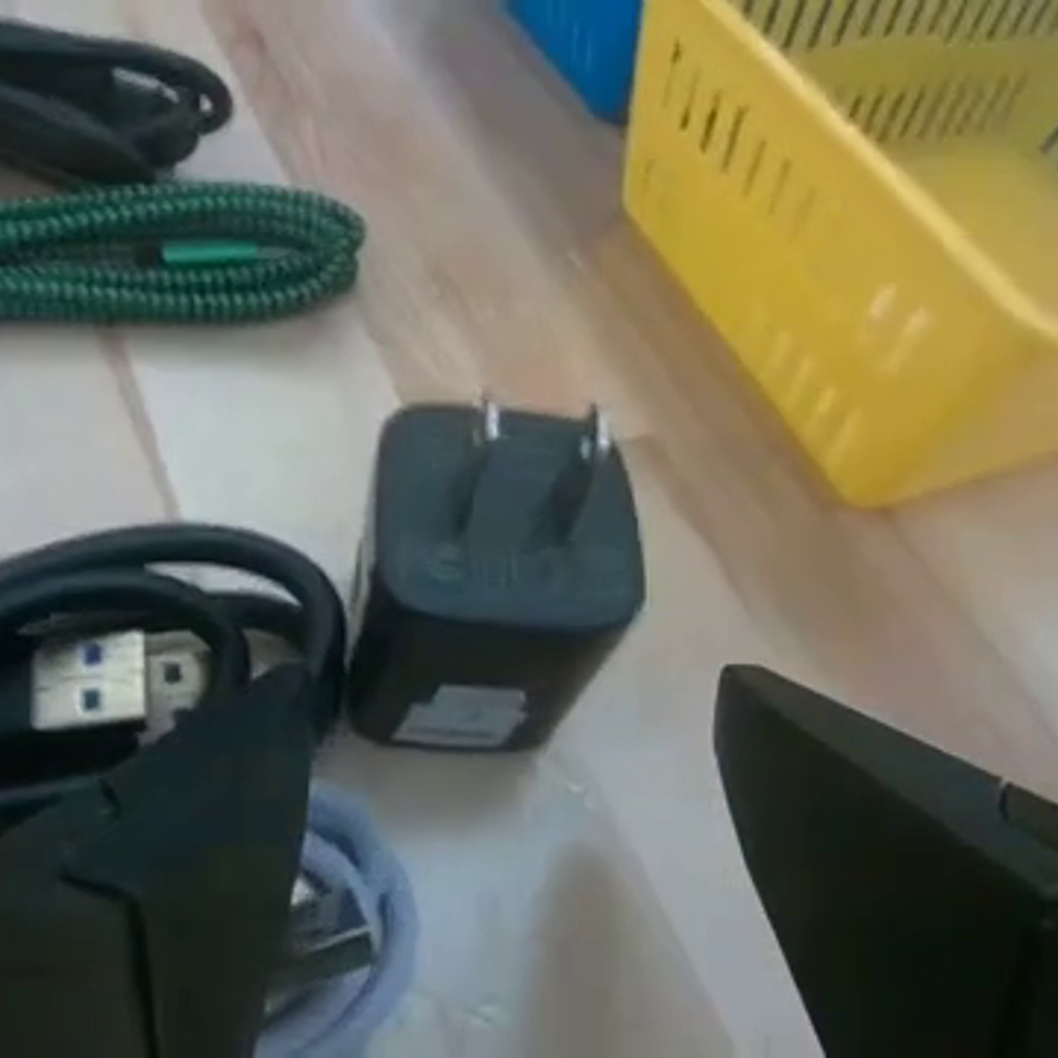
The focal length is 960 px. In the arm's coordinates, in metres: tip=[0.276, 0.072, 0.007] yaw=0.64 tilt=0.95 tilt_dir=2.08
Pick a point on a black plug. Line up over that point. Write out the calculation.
Black plug: pixel (495, 574)
Going straight down, the gripper lands at: (460, 796)
Gap right in the image: about -0.003 m
Gap up in the image: about 0.014 m
Image right, in the arm's axes = (cos(yaw), sin(yaw)) = (cos(0.64), sin(0.64)) = (0.802, 0.597)
Image up, in the arm's axes = (-sin(yaw), cos(yaw)) = (-0.597, 0.802)
Move = gap right * image right + gap up * image up = -0.003 * (0.802, 0.597) + 0.014 * (-0.597, 0.802) = (-0.011, 0.009) m
Goal = tip + move = (0.276, 0.072) + (-0.011, 0.009) = (0.265, 0.081) m
Length of the move = sqrt((-0.011)^2 + 0.009^2) = 0.014 m
Already lined up (within 0.02 m)? 0.014 < 0.02, so yes
